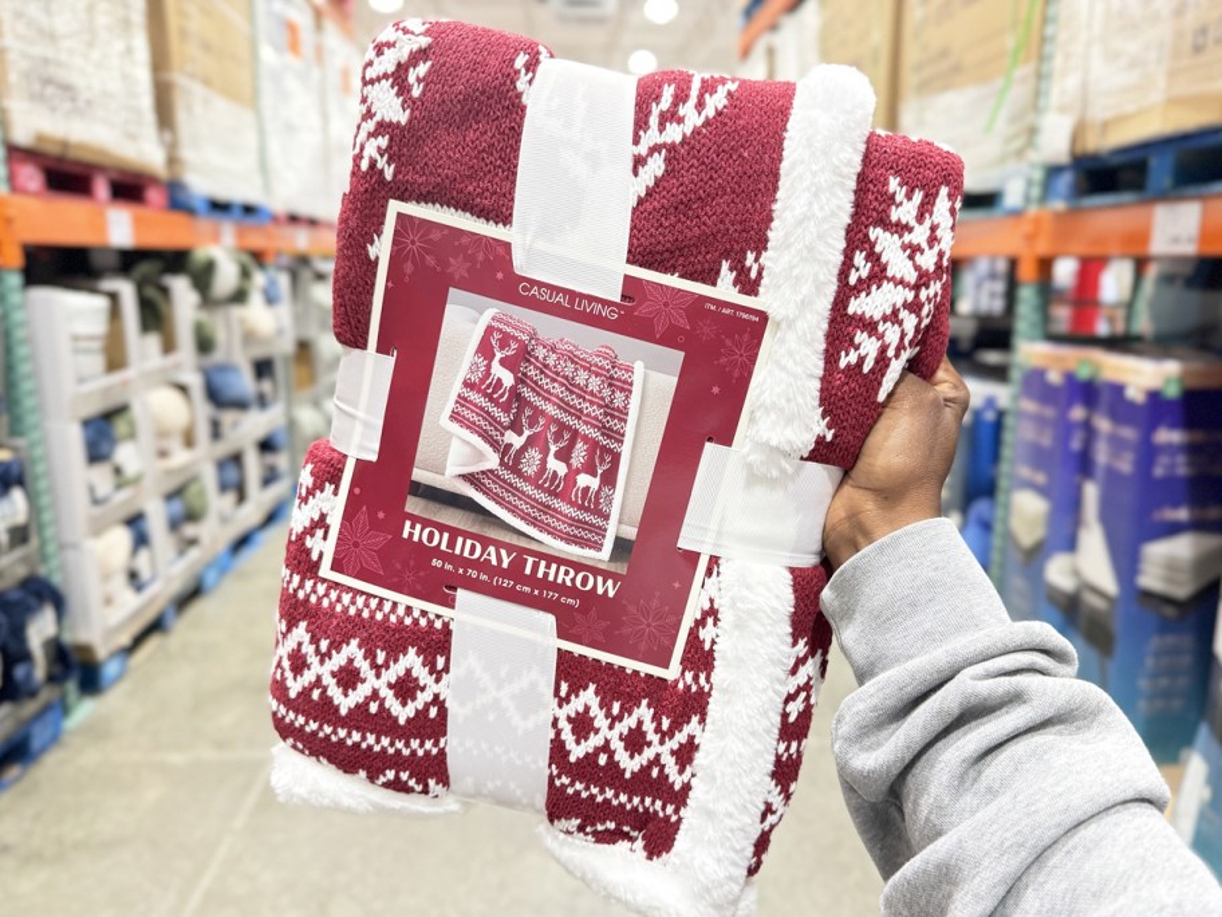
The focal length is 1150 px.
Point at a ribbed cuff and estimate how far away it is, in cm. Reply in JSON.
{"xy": [909, 598], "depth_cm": 64.3}
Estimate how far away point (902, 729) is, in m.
0.608
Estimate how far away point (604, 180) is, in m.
0.639
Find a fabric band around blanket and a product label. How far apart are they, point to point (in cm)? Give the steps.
Fabric band around blanket: at (575, 180), depth ≈ 63.7 cm
Product label: at (539, 440), depth ≈ 67.6 cm
Offset in the image plane ≈ 14.5 cm
Depth offset = 67.6 − 63.7 = 3.9 cm
Total distance = √(offset in the image plane² + depth offset²) = √(14.5² + 3.9²) = 15.0 cm
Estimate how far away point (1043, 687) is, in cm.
59.2
